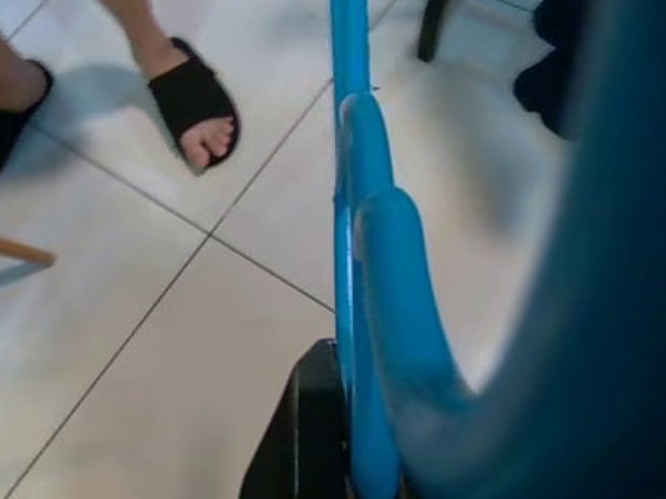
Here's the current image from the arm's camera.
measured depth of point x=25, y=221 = 884 mm.
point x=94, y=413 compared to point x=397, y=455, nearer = Point x=397, y=455.
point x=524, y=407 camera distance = 50 mm.
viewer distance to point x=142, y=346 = 775 mm.
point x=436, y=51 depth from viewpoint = 918 mm.
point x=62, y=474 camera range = 725 mm.
